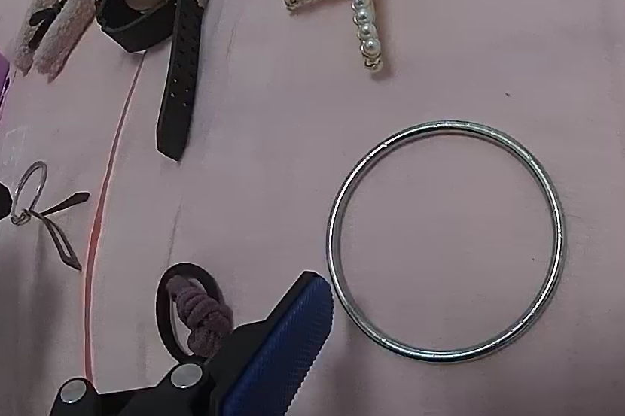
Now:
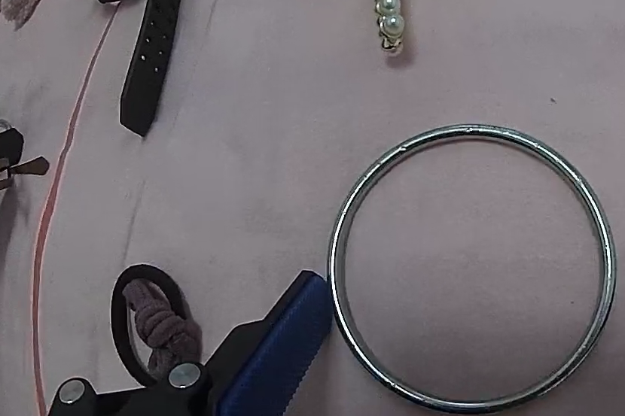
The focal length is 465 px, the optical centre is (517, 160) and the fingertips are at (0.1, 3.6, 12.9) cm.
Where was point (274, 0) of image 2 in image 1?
[279, 35]
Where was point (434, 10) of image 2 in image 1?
[409, 30]
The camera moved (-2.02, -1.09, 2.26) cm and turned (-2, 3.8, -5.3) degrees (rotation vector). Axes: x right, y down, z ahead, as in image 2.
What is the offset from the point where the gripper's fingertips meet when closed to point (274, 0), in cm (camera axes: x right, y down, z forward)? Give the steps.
In image 1: (279, 35)
Lens distortion: large, but it mostly cancels out here
Corrected for the turn = (279, 35) rotated by (2, -3.8, 5.3) degrees = (250, -12)
Parallax in x = 250 - 274 = -24 px
Pixels from centre = 250 - 517 = -267 px
Depth = (focal length · move right - pixels from centre · move ahead) / parallax = (465 · (-2.02) - (-267) · 2.26) / (-24) = (-939.3 - (-603.42)) / (-24) = -335.88 / (-24) = 14.0 cm
Right of the camera ≈ -8.6 cm
Down from the camera ≈ -5.6 cm
From the fingertips = (right, down, depth) - fingertips = (-8.6, -5.6, 14.0) - (0.1, 3.6, 12.9) = (-8.7, -9.2, 1.1) cm
Between the fingers? no
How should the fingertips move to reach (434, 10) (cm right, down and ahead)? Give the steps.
In image 1: (409, 30)
Lens distortion: small
Corrected for the turn = (409, 30) rotated by (2, -3.8, 5.3) degrees = (388, -1)
Parallax in x = 388 - 434 = -46 px
Pixels from centre = 388 - 517 = -129 px
Depth = (focal length · move right - pixels from centre · move ahead) / parallax = (465 · (-2.02) - (-129) · 2.26) / (-46) = (-939.3 - (-291.54)) / (-46) = -647.76 / (-46) = 14.1 cm
Right of the camera ≈ -2.7 cm
Down from the camera ≈ -4.8 cm
From the fingertips = (right, down, depth) - fingertips = (-2.7, -4.8, 14.1) - (0.1, 3.6, 12.9) = (-2.8, -8.4, 1.2) cm
Between the fingers? no
